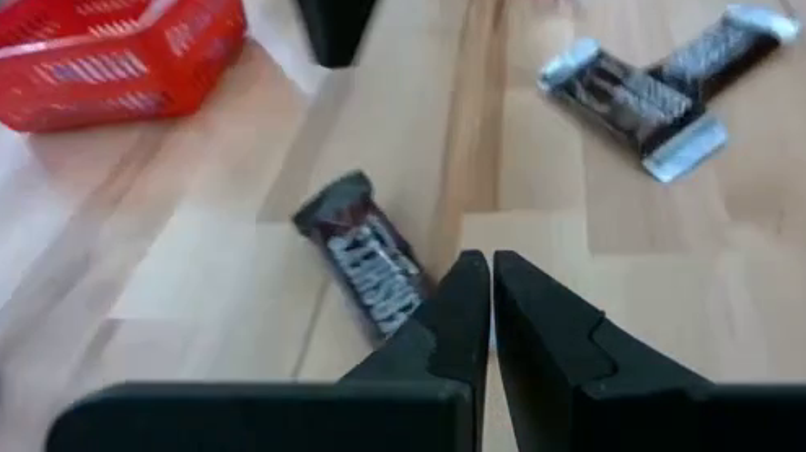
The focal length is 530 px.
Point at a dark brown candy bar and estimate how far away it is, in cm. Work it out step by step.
Pixel: (342, 218)
Endpoints: (336, 275), (399, 234)
Size in pixels = sqrt((399 - 336)^2 + (275 - 234)^2) = 75 px
Physical size ≈ 2.5 cm
Distance = focal length * physical size / size in pixels = 530 * 2.5 / 75 = 17.7 cm
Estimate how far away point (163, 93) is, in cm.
27.6
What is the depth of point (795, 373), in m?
0.128
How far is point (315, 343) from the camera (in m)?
0.166
